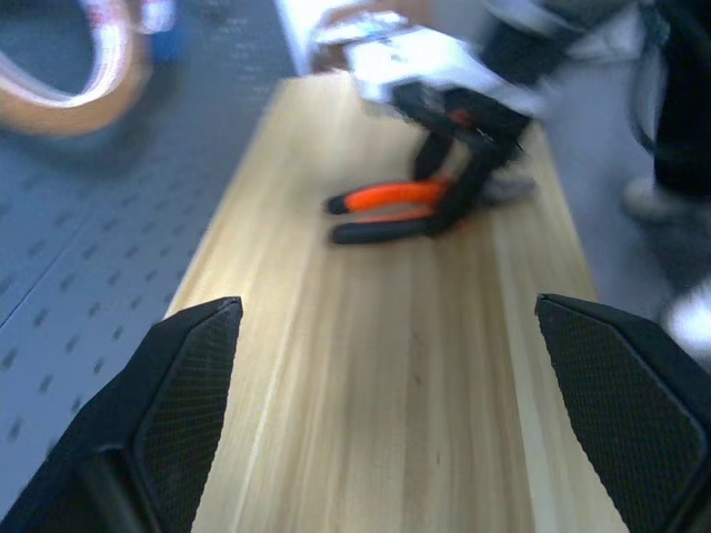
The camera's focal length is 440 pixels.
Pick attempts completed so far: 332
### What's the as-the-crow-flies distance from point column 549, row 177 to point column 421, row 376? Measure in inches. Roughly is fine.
8 inches

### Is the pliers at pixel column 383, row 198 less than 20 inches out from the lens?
yes

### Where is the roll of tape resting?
The roll of tape is on the grey surface with rows of small holes.

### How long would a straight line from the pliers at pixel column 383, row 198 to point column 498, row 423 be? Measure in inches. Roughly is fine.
8 inches

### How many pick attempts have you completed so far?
332 pick attempts

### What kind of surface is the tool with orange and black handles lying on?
A pale wooden board

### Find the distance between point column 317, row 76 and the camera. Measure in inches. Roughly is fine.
22 inches

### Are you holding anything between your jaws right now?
No, my jaws are open and there is nothing between them.

